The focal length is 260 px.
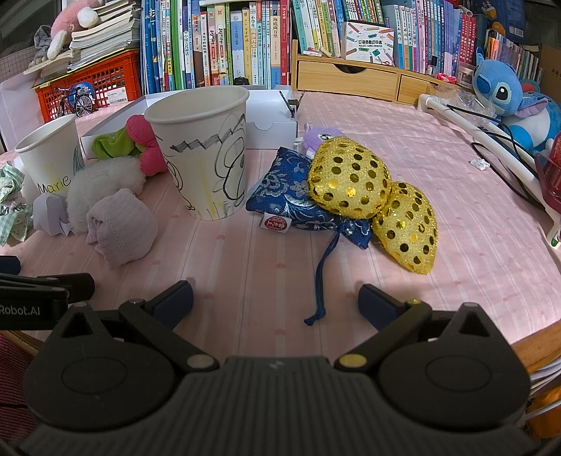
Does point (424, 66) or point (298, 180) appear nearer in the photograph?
point (298, 180)

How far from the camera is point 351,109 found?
0.439 meters

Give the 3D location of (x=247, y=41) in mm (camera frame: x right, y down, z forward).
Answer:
(-72, -424, 499)

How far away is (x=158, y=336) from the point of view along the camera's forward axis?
0.210 feet

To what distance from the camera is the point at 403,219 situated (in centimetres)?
14.6

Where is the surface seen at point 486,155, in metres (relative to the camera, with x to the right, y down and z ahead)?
(0.351, -0.114, 0.325)

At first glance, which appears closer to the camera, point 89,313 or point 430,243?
point 89,313

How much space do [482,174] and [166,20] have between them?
682 millimetres

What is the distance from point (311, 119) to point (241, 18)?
348mm

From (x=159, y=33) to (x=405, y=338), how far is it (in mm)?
671

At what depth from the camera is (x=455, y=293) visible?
147 mm

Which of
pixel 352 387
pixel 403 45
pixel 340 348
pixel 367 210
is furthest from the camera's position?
pixel 403 45

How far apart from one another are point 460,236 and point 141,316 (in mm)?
237

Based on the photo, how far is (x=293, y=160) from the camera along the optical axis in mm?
199

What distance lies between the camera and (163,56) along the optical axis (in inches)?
18.56

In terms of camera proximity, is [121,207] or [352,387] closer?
[352,387]

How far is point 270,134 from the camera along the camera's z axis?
10.94 inches

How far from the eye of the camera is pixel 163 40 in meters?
0.446

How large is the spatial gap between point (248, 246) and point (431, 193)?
194 mm

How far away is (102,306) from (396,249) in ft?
0.628

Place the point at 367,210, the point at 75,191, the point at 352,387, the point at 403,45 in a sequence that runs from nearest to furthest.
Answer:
1. the point at 352,387
2. the point at 367,210
3. the point at 75,191
4. the point at 403,45

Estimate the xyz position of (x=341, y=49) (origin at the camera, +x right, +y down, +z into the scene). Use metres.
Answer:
(0.150, -0.414, 0.507)

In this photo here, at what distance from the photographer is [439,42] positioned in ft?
1.455
